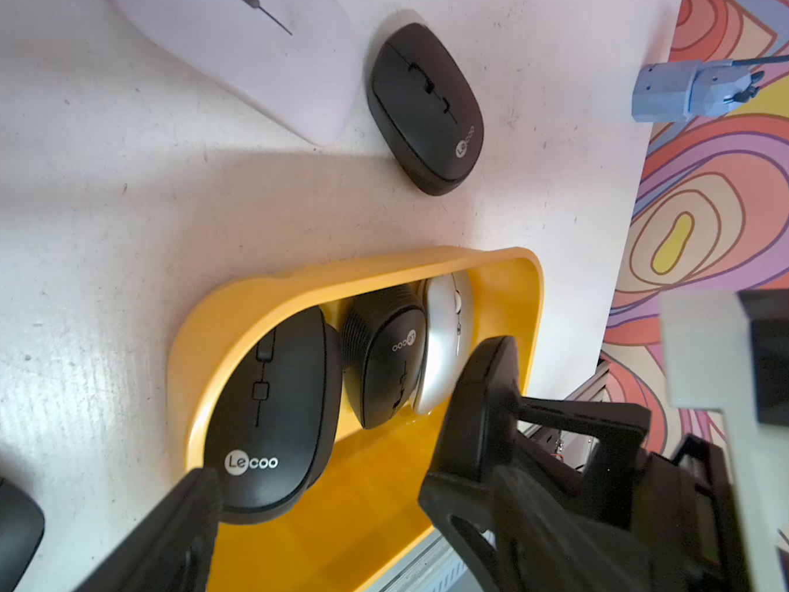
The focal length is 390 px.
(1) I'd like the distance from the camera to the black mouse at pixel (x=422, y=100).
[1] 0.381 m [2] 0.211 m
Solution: 2
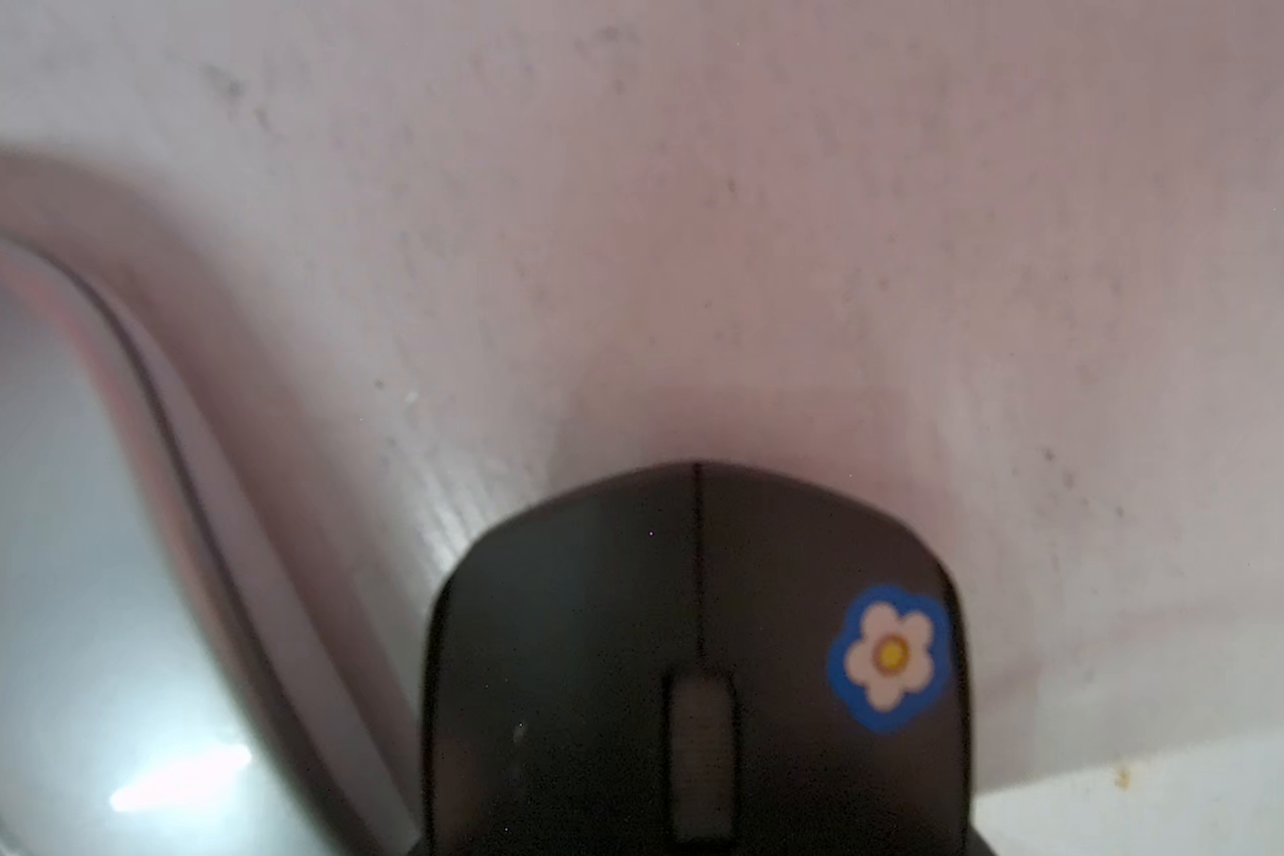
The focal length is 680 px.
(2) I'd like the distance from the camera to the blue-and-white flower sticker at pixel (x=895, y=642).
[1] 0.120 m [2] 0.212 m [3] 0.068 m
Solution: 3
